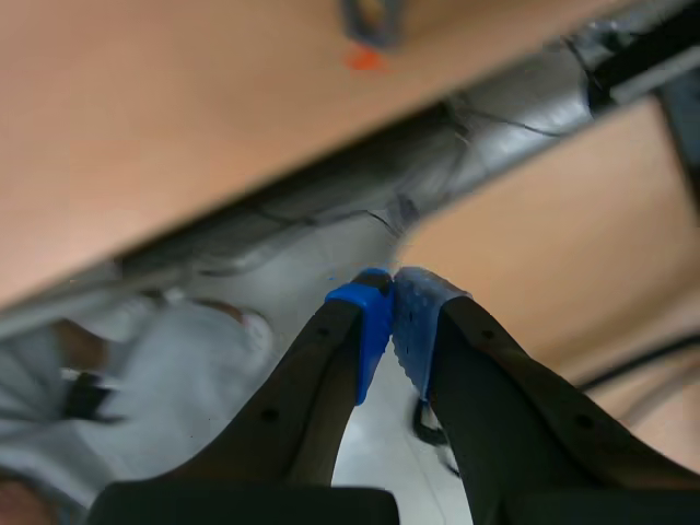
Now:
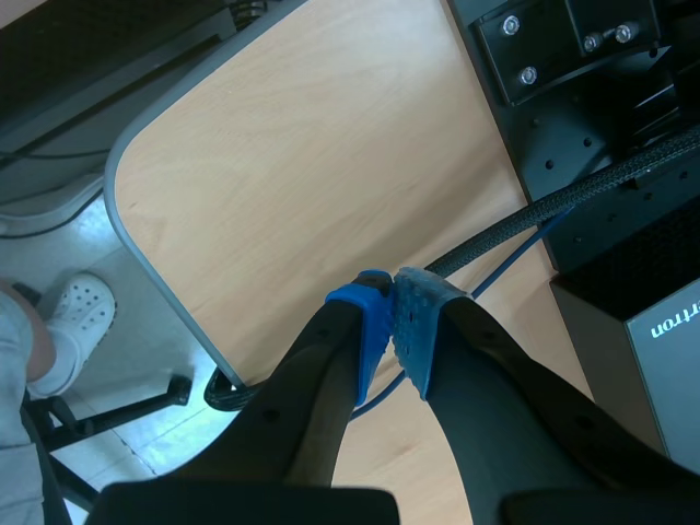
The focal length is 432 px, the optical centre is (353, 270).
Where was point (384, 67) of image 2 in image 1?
[614, 194]
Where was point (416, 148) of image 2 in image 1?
[631, 257]
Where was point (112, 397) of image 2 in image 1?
hidden
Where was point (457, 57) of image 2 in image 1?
[678, 191]
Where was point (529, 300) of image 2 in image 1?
out of view
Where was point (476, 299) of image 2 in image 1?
[668, 393]
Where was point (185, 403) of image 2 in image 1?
hidden
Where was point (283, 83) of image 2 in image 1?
[534, 199]
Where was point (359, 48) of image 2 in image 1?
[596, 179]
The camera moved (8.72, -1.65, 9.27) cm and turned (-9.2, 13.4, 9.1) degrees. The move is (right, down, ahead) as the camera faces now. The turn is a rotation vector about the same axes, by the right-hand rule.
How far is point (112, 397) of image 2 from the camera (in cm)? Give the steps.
Same point in image 1: hidden, so can't triangulate
Estimated depth ≈ 101.4 cm
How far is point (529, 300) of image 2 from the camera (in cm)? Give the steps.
Same point in image 1: out of view, so can't triangulate
Estimated depth ≈ 32.3 cm
